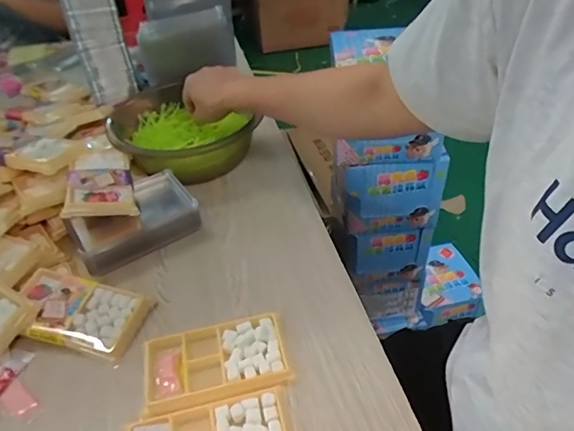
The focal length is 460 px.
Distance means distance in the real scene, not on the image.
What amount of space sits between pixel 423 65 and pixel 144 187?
37.4cm

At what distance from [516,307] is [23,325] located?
44.1cm

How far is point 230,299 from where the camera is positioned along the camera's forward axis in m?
0.495

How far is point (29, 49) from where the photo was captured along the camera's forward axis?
114.3 centimetres

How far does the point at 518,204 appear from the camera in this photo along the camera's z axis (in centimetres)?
24.6

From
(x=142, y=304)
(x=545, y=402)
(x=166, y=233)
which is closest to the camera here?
(x=545, y=402)

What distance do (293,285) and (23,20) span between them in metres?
1.235

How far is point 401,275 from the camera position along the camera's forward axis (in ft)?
2.621

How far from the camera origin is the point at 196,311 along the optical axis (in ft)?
1.579

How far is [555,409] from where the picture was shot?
230 mm

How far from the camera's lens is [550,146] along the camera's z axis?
22.4cm

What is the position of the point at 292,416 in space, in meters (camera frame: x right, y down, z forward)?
(0.005, 0.169, 0.384)

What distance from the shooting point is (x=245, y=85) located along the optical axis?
1.898 ft

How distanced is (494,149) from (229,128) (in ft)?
1.628

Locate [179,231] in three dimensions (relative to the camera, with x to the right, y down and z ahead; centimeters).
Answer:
(-13.1, 1.9, 55.7)

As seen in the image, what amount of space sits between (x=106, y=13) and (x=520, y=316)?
813 mm

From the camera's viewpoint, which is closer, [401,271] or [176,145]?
[176,145]

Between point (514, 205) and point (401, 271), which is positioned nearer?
point (514, 205)

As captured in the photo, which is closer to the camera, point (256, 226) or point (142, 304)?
point (142, 304)

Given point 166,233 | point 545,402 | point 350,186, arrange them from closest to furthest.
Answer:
point 545,402
point 166,233
point 350,186

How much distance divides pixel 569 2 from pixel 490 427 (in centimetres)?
28.3

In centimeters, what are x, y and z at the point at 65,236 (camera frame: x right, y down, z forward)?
(-27.3, 2.6, 56.2)

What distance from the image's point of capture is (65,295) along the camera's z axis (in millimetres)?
479
